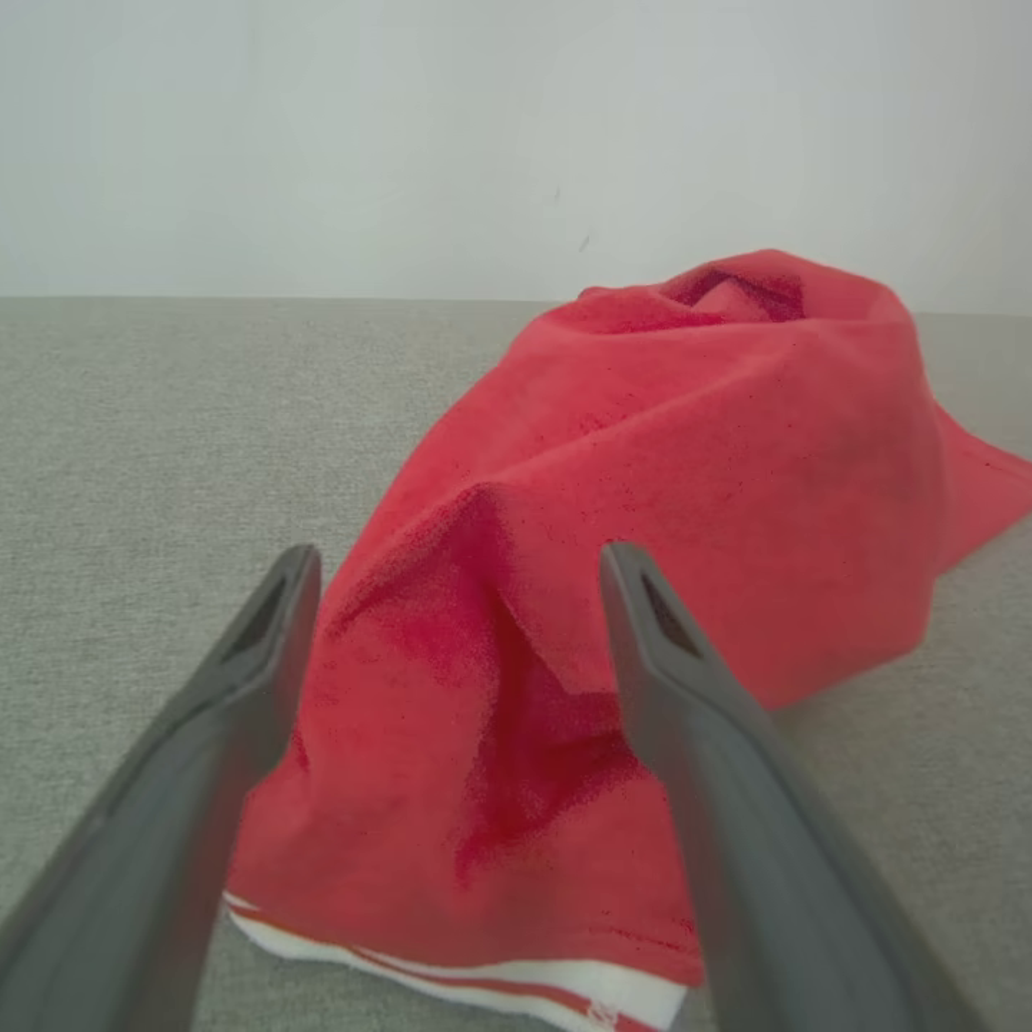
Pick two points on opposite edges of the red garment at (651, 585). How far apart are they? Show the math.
True size: about 21.5 cm
Endpoints: (371, 969), (873, 283)
Apparent size = sqrt((873 - 371)^2 + (969 - 283)^2) = 850 px
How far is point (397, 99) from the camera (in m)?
0.531
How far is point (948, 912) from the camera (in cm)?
17.0
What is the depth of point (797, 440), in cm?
14.9
